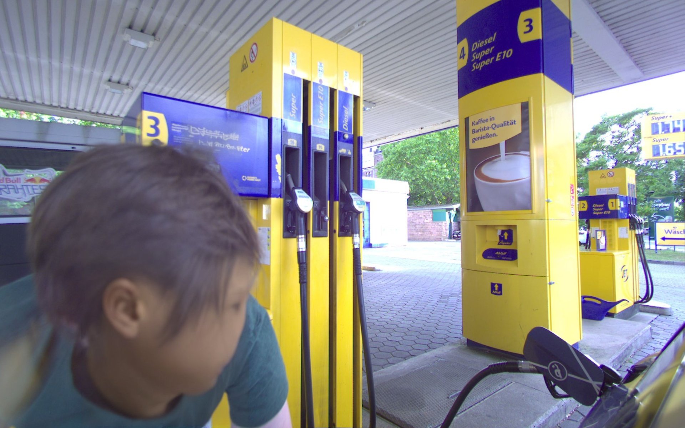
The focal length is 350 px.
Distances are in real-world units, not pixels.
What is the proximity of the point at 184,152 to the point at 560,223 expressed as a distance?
137 inches

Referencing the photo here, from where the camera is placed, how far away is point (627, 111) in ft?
72.7

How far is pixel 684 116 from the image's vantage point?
16.0m

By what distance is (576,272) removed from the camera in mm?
5435

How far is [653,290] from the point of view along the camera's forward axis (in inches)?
330

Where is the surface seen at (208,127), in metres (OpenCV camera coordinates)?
(-0.47, -0.29, 1.27)

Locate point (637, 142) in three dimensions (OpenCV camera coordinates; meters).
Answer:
(21.24, -4.60, 25.16)

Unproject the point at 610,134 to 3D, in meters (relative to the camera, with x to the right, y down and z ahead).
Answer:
(17.91, -4.79, 23.29)

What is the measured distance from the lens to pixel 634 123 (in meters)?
22.2

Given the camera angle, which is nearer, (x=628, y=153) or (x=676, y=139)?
(x=676, y=139)

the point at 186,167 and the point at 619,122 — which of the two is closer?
the point at 186,167

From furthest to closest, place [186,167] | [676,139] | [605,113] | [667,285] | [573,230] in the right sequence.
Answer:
[605,113] → [676,139] → [667,285] → [573,230] → [186,167]

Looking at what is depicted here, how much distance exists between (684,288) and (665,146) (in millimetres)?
10909

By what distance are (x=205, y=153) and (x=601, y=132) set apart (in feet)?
102

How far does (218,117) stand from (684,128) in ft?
72.4

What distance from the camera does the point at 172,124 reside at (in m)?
1.20

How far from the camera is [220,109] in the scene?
4.24 feet

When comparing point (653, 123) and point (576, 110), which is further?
point (653, 123)

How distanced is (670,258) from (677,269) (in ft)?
10.00

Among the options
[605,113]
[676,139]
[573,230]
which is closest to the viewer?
[573,230]

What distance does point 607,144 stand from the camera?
84.8 feet

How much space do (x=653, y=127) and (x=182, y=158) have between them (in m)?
21.9

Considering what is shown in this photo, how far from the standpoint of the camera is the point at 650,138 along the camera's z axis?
16.6 metres
